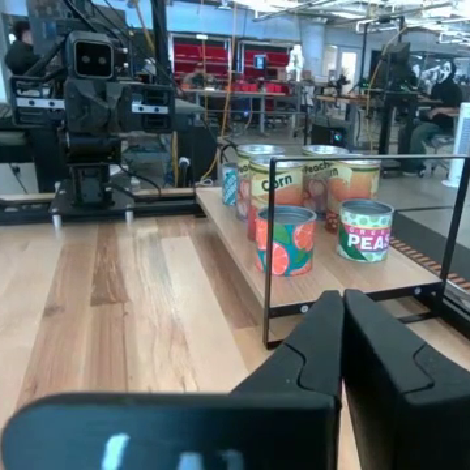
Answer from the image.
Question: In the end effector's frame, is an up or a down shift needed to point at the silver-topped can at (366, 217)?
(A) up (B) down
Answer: (B)

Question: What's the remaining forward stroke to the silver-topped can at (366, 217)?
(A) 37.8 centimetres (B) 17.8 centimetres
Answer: (A)

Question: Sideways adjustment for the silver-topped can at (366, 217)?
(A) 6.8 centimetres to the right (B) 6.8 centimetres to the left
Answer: (A)

